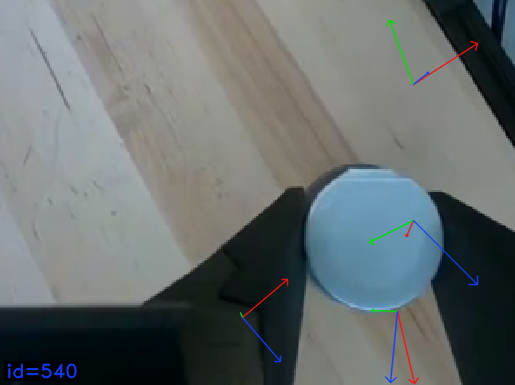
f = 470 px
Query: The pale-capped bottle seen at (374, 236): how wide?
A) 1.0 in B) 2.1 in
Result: A) 1.0 in
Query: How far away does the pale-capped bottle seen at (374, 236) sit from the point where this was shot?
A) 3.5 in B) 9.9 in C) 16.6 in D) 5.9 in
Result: A) 3.5 in
